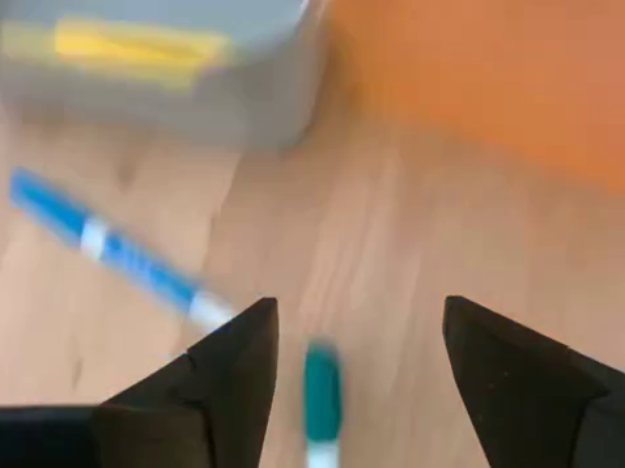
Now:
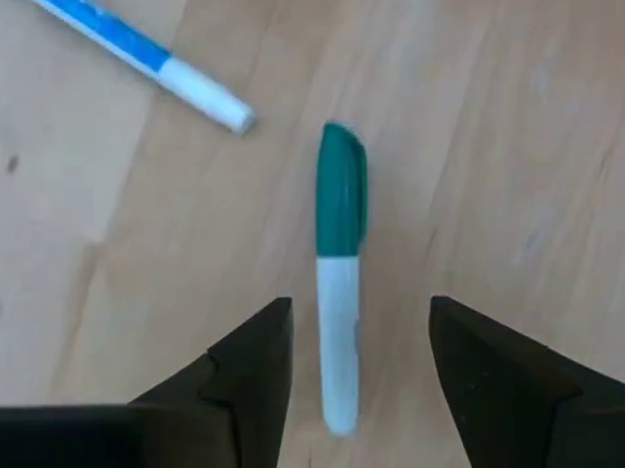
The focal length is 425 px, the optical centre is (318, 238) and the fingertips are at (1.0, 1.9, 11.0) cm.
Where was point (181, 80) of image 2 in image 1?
[203, 311]
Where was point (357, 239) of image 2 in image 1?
[336, 429]
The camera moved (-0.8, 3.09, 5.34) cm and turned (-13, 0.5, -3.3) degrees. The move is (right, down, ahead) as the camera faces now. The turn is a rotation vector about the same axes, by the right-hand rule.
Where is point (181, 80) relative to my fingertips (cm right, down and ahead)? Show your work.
Match in image 1: (203, 311)
Lens distortion: small
Without the rotation = (203, 311) rotated by (13, -0.5, 3.3) degrees = (199, 207)
Shift in y = 207 − 80 = 127 px
Pixels from centre = 207 − 238 = -31 px
Depth = (focal length × move down − pixels from centre × move ahead) / shift = (425 × 3.09 − (-31) × 5.34) / 127 = (1313.25 − (-165.54)) / 127 = 1478.79 / 127 = 11.6 cm
Right of the camera = (x − centre x) × depth / focal length = (181 − 318) × 11.6 / 425 = -3.7 cm
Down from the camera = (y − centre y) × depth / focal length = (80 − 238) × 11.6 / 425 = -4.3 cm
Offset = (right, down, depth) − fingertips = (-3.7, -4.3, 11.6) − (1.0, 1.9, 11.0) = (-4.7, -6.2, 0.6) cm
Between the fingers? no
